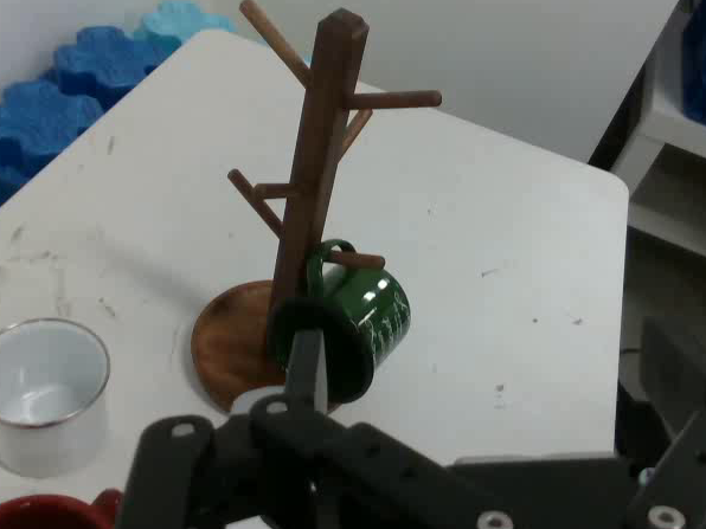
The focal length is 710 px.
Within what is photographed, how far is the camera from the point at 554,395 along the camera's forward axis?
0.65 meters

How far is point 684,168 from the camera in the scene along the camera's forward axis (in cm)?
157.1

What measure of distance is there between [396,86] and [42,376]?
3.099 feet

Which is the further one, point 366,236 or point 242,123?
point 242,123

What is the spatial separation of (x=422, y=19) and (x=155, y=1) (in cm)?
43.7

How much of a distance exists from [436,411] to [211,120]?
0.43m

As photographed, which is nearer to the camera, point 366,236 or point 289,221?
point 289,221

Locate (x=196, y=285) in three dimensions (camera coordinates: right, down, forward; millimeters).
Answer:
(-143, 19, 654)

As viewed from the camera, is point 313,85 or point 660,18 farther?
point 660,18

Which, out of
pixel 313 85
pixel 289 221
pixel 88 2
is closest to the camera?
pixel 313 85

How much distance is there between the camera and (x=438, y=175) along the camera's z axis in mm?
843

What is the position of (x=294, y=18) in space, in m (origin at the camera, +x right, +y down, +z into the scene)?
(-0.104, -0.440, 1.281)

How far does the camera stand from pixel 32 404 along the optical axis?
532 millimetres

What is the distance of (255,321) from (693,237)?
1092 millimetres

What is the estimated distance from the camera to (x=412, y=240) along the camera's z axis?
0.76 m

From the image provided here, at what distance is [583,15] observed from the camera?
3.784 ft

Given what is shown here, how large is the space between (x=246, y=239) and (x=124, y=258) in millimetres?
116

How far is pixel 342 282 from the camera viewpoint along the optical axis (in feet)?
1.70

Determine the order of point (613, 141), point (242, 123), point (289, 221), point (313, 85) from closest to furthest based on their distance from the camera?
point (313, 85), point (289, 221), point (242, 123), point (613, 141)

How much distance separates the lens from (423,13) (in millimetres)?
1215

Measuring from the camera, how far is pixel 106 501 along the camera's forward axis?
438mm

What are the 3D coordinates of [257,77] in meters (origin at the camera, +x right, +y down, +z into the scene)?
(-0.120, -0.236, 0.903)

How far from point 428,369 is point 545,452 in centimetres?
12.0
